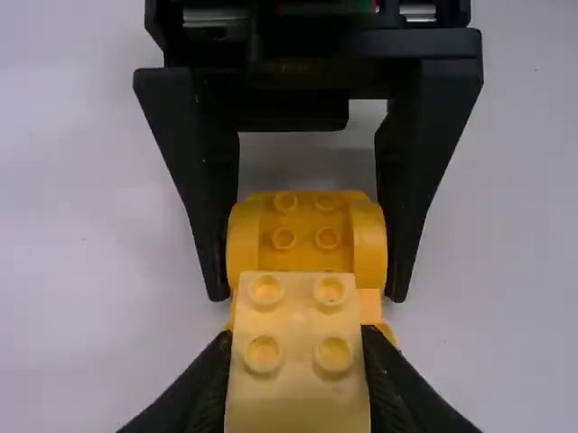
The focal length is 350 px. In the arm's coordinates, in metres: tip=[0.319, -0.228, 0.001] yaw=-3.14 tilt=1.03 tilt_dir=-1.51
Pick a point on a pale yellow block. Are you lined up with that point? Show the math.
Pale yellow block: pixel (297, 346)
Where the gripper would land if lowered vertically: (298, 347)
Offset right in the image ≈ 0.001 m
Offset up in the image ≈ -0.002 m
Image right, in the arm's axes = (cos(yaw), sin(yaw)) = (cos(-3.14), sin(-3.14)) = (-1.000, -0.002)
Image up, in the arm's axes = (-sin(yaw), cos(yaw)) = (0.002, -1.000)
Move = offset right * image right + offset up * image up = 0.001 * (-1.000, -0.002) + (-0.002) * (0.002, -1.000) = (-0.001, 0.002) m
New position = tip + move = (0.319, -0.228) + (-0.001, 0.002) = (0.318, -0.226) m
Length of the move = sqrt((-0.001)^2 + 0.002^2) = 0.002 m
Lined up (within 0.02 m)? 0.002 < 0.02, so yes
